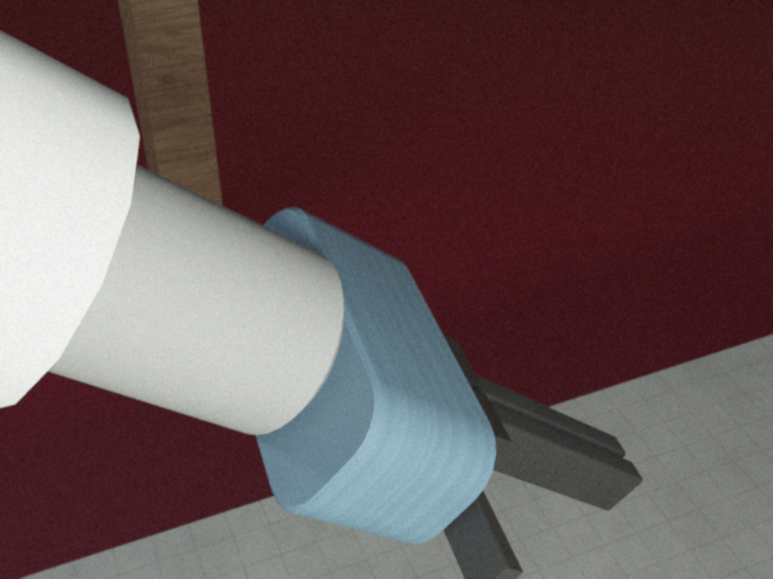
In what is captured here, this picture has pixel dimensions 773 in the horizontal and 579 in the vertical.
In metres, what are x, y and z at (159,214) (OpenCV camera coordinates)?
(-0.049, -0.016, 0.205)

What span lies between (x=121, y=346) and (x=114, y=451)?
1.76 m

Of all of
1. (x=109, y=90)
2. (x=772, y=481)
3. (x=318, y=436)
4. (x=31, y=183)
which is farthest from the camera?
(x=772, y=481)

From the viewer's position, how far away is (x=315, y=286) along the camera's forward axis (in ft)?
0.76

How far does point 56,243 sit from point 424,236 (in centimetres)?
224.1

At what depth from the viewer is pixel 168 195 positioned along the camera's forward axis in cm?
21.2

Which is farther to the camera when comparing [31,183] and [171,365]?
[171,365]

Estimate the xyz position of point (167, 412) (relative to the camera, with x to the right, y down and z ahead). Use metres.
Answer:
(-0.444, 0.251, 1.949)

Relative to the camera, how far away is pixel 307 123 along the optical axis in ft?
9.22

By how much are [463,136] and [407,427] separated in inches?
102.25

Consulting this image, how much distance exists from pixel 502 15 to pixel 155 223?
10.985ft

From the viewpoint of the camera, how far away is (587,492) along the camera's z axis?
0.33 meters

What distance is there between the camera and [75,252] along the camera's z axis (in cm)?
17.8

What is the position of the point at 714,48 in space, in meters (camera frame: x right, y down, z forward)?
(1.097, -0.807, 3.209)

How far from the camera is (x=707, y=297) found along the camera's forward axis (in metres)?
2.24

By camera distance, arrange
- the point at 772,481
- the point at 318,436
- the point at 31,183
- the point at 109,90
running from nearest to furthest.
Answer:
the point at 31,183 → the point at 109,90 → the point at 318,436 → the point at 772,481

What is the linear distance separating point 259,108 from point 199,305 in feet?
9.00

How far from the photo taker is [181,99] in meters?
1.99

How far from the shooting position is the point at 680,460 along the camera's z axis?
77.2 centimetres

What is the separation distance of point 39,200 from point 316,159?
2519mm

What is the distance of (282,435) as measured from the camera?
0.24 m

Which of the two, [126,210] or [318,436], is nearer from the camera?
[126,210]

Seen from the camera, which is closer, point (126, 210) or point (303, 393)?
point (126, 210)
